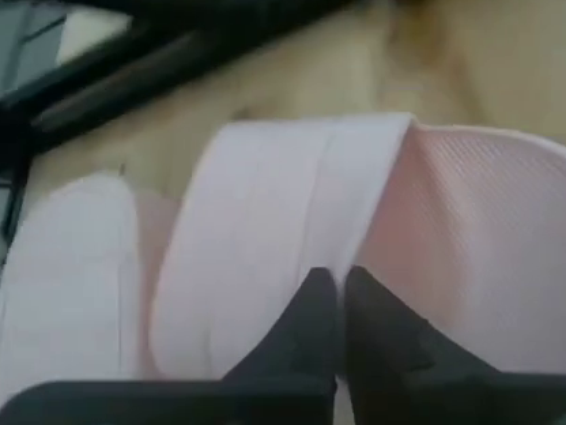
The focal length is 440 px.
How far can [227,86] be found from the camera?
0.289 m

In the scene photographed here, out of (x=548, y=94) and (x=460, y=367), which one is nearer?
(x=460, y=367)

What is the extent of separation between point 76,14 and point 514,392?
0.481 m

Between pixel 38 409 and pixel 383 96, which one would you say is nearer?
pixel 38 409

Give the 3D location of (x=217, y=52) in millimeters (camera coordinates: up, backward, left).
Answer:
(109, -299, 45)

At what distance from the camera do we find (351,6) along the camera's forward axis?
26.3cm

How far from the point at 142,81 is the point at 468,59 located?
223 mm

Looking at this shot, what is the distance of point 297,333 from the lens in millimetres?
71

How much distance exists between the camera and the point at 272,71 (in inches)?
10.80

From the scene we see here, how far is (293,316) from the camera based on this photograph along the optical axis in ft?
0.256

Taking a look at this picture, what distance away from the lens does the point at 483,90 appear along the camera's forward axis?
20.0cm

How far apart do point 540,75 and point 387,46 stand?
0.081 metres

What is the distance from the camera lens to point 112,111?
337 millimetres

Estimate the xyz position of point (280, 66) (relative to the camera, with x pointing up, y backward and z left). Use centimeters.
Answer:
(9.1, -27.2, 0.1)

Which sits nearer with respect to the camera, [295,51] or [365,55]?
[365,55]

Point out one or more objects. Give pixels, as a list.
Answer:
- footbed (519, 259)

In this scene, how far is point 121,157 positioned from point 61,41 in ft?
0.553

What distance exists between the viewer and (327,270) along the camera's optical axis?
0.103m
